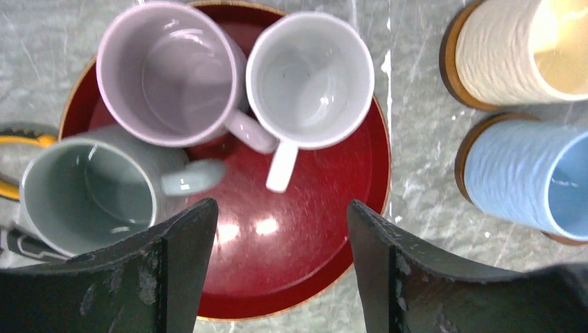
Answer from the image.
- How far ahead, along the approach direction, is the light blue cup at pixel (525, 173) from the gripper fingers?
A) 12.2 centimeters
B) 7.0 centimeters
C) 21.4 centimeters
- B) 7.0 centimeters
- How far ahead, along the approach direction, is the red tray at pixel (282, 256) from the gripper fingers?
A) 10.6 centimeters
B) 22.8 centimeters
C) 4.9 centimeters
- C) 4.9 centimeters
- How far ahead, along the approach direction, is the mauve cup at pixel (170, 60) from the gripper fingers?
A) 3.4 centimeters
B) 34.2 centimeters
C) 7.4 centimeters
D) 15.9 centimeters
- D) 15.9 centimeters
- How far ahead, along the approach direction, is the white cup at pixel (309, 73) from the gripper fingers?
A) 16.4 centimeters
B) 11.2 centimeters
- A) 16.4 centimeters
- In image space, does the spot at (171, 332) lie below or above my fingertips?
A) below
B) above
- A) below
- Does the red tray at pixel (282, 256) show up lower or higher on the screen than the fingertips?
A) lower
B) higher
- A) lower
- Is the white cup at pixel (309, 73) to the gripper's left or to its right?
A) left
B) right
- B) right
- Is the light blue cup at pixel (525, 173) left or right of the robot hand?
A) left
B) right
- B) right
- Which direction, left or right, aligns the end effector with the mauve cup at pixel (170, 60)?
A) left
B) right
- A) left
